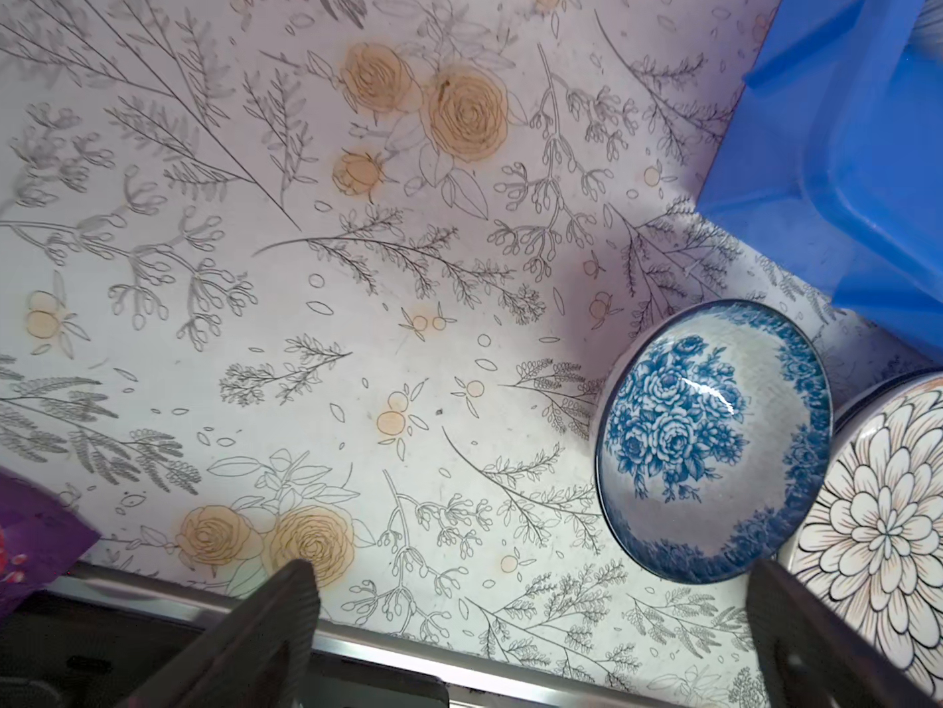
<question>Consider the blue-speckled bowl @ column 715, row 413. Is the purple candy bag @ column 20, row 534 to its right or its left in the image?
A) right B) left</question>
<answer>B)</answer>
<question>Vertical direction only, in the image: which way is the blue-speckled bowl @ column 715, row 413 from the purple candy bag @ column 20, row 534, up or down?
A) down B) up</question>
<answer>B)</answer>
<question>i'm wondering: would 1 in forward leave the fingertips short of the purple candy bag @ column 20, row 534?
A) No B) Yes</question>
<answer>B)</answer>
